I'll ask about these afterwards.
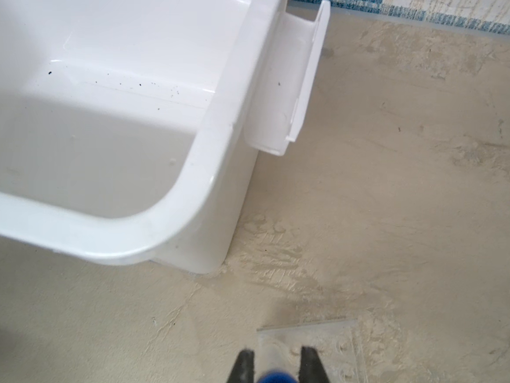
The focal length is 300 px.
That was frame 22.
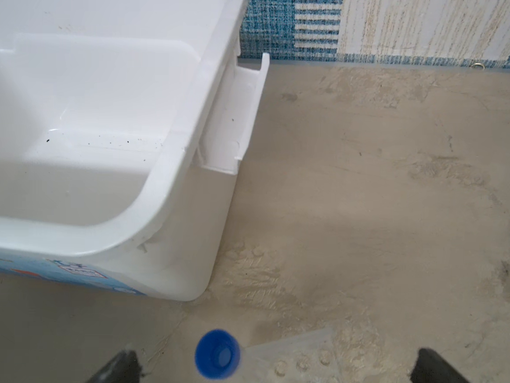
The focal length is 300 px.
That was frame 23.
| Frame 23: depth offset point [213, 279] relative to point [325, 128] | -0.09 metres |
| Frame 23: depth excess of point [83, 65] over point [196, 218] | 0.12 metres |
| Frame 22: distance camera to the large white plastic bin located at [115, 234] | 0.10 metres |
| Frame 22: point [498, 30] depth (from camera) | 0.39 metres |
